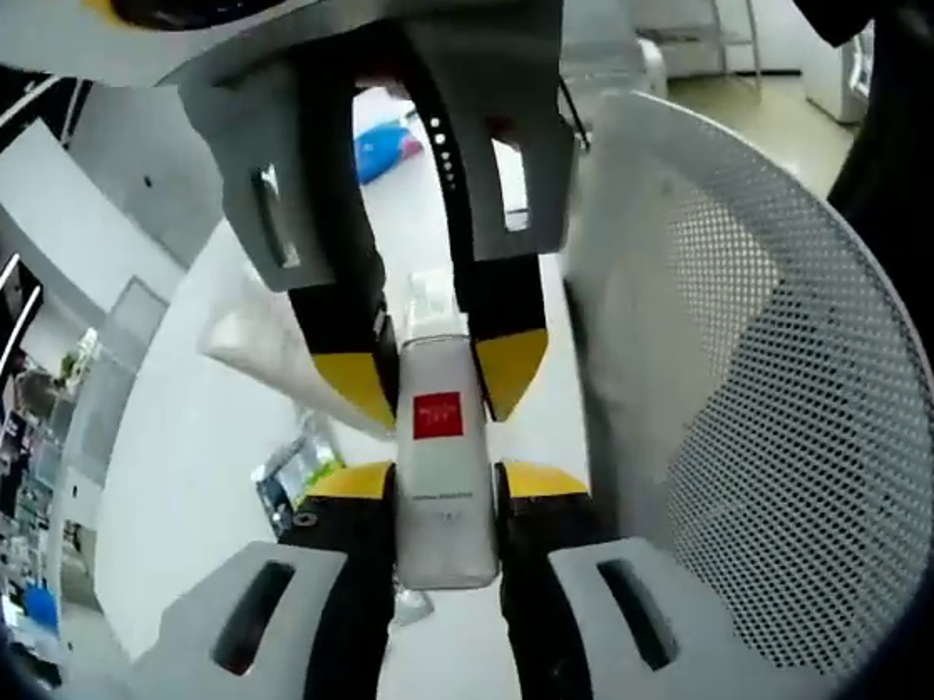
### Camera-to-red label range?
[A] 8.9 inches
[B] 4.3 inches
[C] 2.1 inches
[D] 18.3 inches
[B] 4.3 inches

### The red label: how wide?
0.6 inches.

